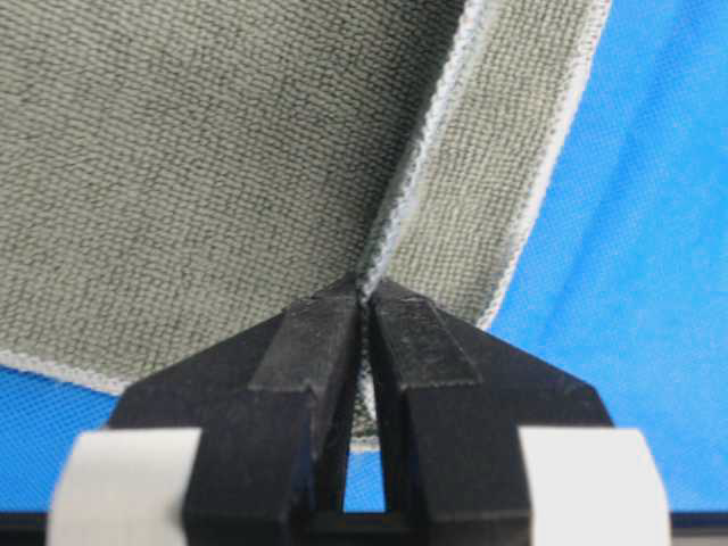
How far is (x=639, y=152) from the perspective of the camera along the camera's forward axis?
0.569 ft

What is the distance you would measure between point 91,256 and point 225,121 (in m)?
0.040

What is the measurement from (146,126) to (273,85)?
27mm

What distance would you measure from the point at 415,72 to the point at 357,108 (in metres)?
0.024

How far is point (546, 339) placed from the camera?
18.1 centimetres

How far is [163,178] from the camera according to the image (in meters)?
0.146

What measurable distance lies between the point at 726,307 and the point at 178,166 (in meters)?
0.145

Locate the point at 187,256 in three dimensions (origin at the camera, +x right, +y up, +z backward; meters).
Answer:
(-0.034, 0.002, -0.151)

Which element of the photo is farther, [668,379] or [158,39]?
[668,379]

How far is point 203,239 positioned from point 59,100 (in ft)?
0.126

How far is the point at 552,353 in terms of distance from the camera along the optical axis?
18.2cm

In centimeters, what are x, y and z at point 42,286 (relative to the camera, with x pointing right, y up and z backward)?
(-7.0, -0.4, -16.5)

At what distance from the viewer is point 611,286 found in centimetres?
18.1

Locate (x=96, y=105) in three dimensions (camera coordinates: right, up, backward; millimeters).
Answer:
(-50, 32, -140)

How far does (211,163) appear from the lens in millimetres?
147

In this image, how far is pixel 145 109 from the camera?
0.467 ft

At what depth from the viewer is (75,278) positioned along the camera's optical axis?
6.46 inches

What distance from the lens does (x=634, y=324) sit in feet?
0.607
